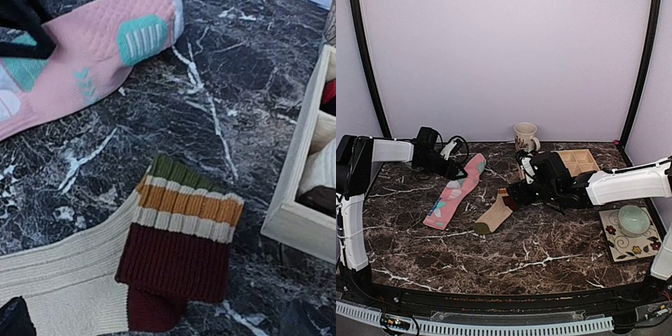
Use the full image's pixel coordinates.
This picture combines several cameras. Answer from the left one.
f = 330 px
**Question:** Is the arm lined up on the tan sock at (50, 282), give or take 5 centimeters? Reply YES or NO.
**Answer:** NO

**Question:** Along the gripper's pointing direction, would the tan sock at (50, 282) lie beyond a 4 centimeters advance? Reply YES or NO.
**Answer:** YES

